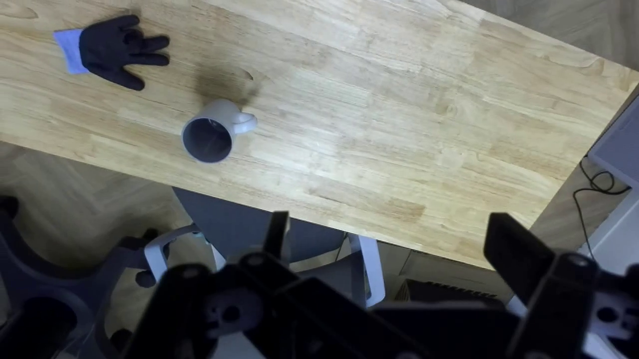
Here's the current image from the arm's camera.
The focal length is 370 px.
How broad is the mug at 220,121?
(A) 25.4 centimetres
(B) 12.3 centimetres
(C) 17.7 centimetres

B

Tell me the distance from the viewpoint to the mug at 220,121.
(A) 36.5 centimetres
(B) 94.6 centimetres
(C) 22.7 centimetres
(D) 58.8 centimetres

D

